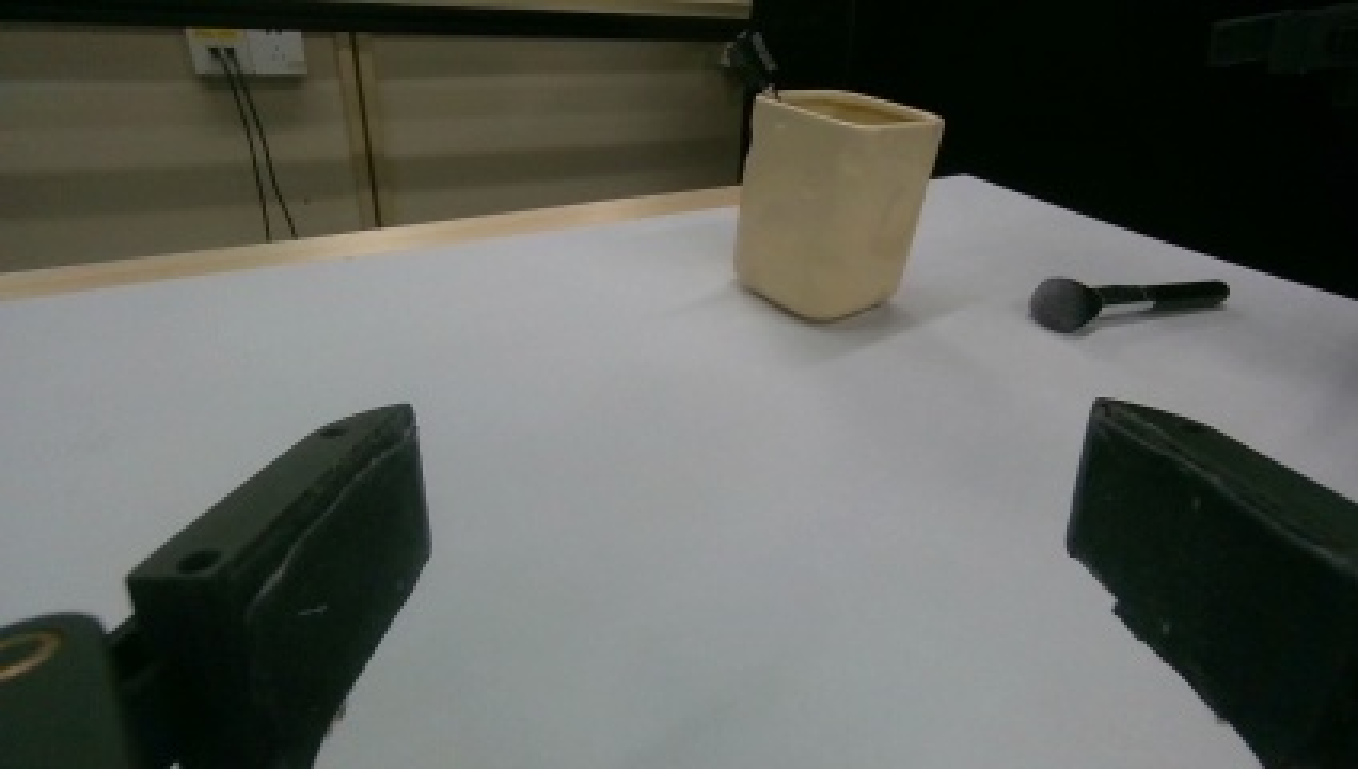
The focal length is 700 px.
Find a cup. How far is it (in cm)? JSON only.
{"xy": [834, 200], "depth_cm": 34.6}
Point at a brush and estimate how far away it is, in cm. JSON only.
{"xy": [1122, 299], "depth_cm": 42.2}
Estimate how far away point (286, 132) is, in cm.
128.2
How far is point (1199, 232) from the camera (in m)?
0.834
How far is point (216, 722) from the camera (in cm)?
5.8
